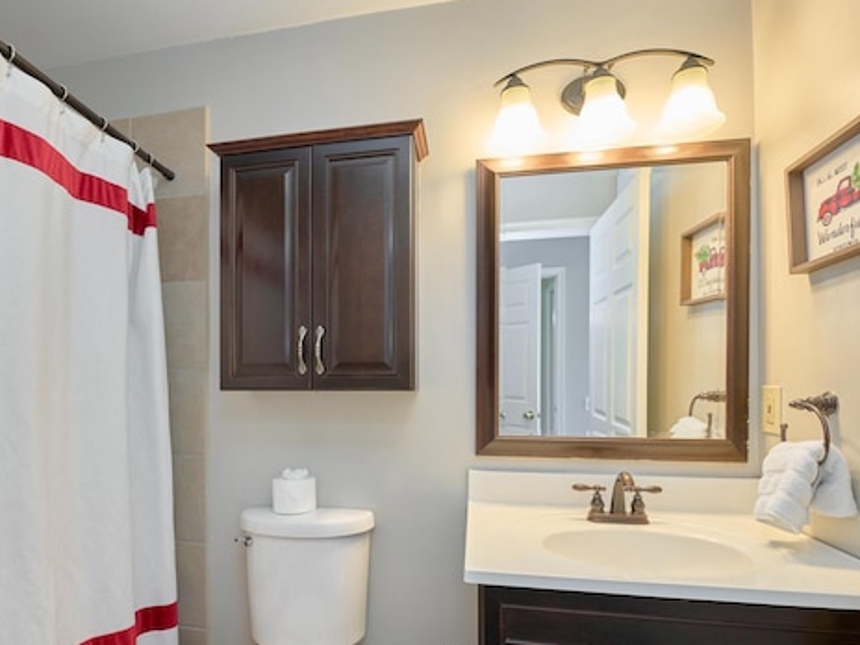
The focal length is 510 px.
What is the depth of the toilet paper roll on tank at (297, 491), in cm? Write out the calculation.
Opposite edges: (293, 467), (293, 514)
Actual size ≈ 14.0 cm
Size in pixels = 514 − 467 = 47 px
Depth = focal length × actual size ÷ size in pixels = 510 × 14.0 ÷ 47 = 151.9 cm
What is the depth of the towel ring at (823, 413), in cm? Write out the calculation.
Opposite edges: (822, 392), (822, 464)
Actual size ≈ 15.6 cm
Size in pixels = 464 − 392 = 72 px
Depth = focal length × actual size ÷ size in pixels = 510 × 15.6 ÷ 72 = 110.5 cm
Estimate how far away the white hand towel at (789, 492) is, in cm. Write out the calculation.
Opposite edges: (815, 440), (788, 531)
Actual size ≈ 20.2 cm
Size in pixels = √((815 − 788)² + (531 − 440)²) = 95 px
Depth = focal length × actual size ÷ size in pixels = 510 × 20.2 ÷ 95 = 108.4 cm
